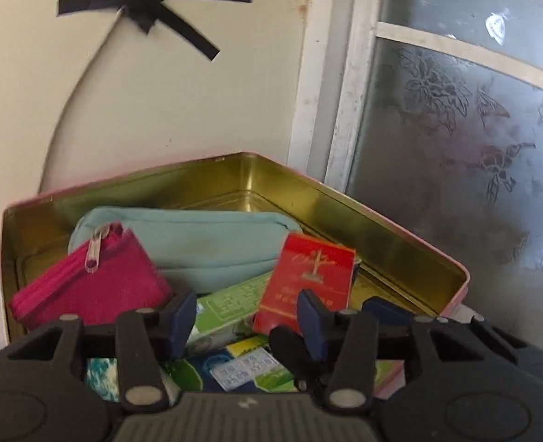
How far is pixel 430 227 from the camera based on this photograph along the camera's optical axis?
0.447m

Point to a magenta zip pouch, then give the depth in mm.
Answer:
(92, 284), 192 mm

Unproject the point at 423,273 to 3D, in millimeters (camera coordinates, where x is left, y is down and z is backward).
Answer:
(-131, 45, -274)

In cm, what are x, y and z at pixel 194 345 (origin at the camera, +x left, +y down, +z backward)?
(4.6, 7.7, -19.8)

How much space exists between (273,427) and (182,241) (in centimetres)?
26.0

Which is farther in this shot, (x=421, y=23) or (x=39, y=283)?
(x=421, y=23)

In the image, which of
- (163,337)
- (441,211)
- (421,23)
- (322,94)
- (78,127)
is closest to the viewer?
(163,337)

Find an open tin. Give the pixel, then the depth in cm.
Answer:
[377, 236], 30.8 cm

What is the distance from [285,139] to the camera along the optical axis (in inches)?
20.20

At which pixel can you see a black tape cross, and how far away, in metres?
[143,6], 0.278 metres

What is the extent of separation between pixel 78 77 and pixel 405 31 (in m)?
0.395

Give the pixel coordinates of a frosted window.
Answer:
[485,103]

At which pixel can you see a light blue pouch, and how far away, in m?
[198,242], 0.301 m

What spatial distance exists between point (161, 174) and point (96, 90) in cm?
11.6

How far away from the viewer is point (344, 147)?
0.507 m

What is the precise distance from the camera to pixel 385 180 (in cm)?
48.4

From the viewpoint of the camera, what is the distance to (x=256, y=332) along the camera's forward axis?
219 millimetres

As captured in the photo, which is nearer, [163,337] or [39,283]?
[163,337]

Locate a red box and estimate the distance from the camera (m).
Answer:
(309, 275), 0.227 m

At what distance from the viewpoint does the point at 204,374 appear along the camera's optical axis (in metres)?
0.186

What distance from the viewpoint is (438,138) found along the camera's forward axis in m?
0.400

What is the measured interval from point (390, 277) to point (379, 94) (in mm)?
271

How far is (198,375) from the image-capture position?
18.4 centimetres
